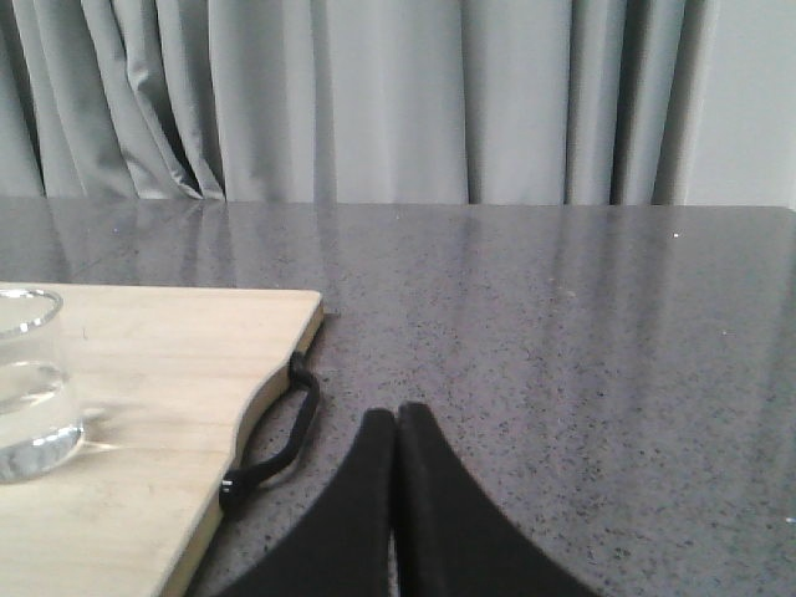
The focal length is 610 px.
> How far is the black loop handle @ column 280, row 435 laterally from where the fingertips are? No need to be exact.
left by 0.06 m
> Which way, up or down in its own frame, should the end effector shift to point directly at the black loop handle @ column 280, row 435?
down
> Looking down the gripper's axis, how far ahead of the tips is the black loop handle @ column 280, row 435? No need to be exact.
0.15 m
